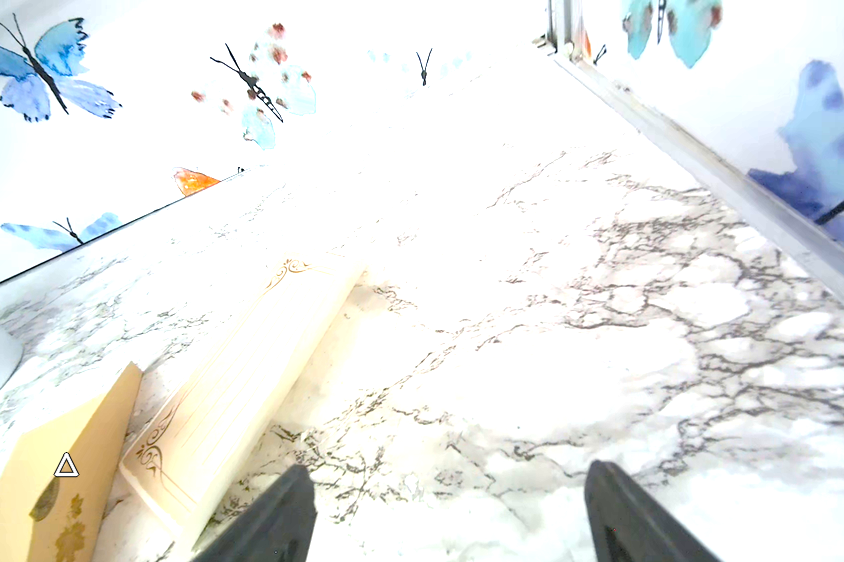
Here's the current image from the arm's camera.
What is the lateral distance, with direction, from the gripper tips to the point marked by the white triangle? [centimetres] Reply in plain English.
From here, 21.2 cm left.
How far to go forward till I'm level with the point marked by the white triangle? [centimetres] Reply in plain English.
6.3 cm or so.
